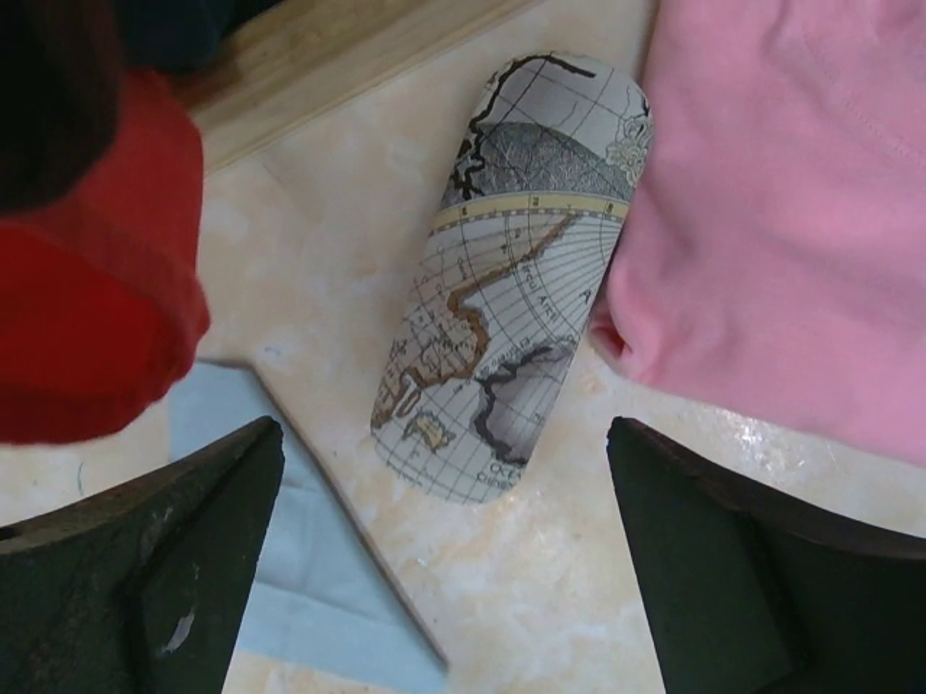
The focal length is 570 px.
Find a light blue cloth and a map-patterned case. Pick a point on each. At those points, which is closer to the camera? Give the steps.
Light blue cloth: pixel (323, 610), depth ~ 24.5 cm
Map-patterned case: pixel (547, 169), depth ~ 17.9 cm
Comparison: 17.9 < 24.5
Closer to the camera: map-patterned case
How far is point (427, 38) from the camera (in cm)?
19.5
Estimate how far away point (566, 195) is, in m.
0.178
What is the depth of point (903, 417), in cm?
18.7
